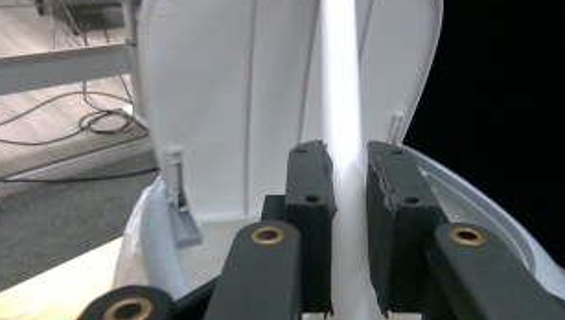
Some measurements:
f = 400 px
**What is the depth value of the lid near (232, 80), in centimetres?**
Approx. 19 cm.

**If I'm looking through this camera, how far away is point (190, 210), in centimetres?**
Approx. 21 cm.

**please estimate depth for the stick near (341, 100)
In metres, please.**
Approx. 0.12 m.

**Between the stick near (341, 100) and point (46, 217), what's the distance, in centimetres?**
Approx. 157 cm.

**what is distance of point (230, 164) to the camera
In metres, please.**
Approx. 0.22 m.

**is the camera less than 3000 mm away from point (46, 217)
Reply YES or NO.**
YES.

